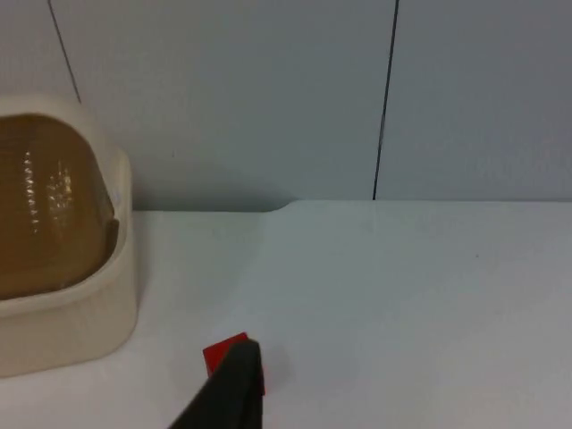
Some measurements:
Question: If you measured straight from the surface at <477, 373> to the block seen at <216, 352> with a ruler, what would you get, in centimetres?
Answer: 27.9 cm

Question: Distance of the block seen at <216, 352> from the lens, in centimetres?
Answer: 55.0 cm

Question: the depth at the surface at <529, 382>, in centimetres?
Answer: 57.9 cm

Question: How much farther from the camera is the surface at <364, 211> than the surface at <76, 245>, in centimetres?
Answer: 25.4 cm

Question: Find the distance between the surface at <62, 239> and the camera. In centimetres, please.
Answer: 53.2 cm

